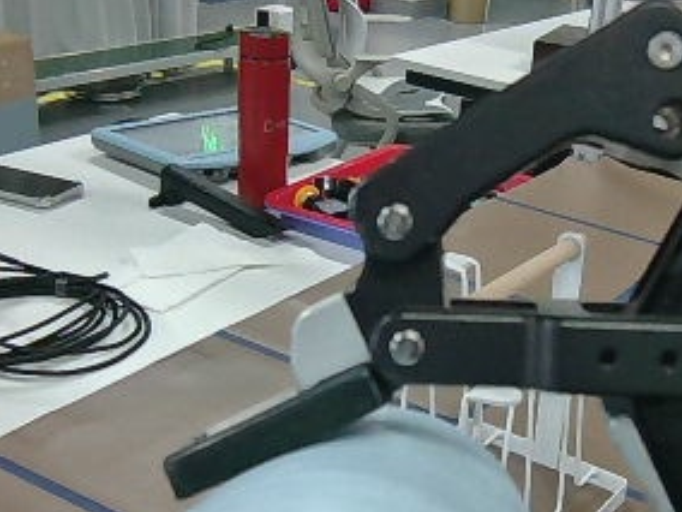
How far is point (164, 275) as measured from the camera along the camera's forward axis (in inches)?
48.90

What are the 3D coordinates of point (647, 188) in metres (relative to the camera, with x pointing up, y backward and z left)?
(0.085, -1.364, -0.382)

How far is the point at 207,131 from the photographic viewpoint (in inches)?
64.03

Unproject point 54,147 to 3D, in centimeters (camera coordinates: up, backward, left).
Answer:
(15.1, -162.6, 40.0)

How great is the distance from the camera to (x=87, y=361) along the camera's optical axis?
1.059 metres

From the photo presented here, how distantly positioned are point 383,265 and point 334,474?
33 mm

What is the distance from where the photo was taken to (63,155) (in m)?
1.605

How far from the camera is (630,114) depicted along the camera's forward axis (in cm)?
16.7

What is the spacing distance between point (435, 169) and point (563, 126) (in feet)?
0.067

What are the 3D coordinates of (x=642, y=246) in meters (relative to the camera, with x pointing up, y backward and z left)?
(0.011, -1.192, -0.329)

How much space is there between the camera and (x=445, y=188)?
0.557ft

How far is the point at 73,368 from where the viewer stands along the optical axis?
1.044 meters

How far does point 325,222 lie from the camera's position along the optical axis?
133.4cm

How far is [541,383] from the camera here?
0.164m
